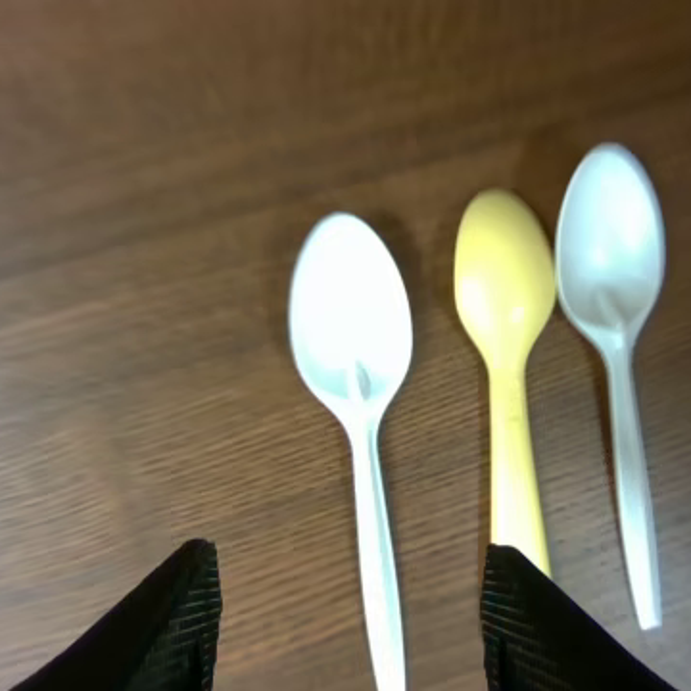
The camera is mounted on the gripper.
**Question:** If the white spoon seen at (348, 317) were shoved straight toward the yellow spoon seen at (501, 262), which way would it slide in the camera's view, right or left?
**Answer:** Right.

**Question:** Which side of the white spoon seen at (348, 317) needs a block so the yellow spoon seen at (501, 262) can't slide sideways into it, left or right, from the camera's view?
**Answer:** Right.

